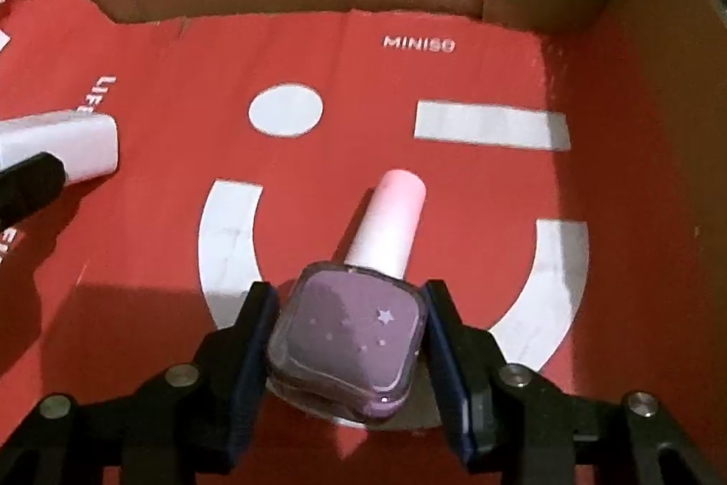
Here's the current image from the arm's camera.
Q: Looking at the picture, what's the actual width of the nail polish bottle? (Unit: millimetres) No need to be exact. Answer in a sentence.
A: I'd put it at 32 millimetres.
Q: Judging from the image, how far is the box at (725, 186) from the nail polish bottle at (351, 329)? (Unit: millimetres) No need to be exact. Answer in a sentence.
A: My estimate is 109 millimetres.
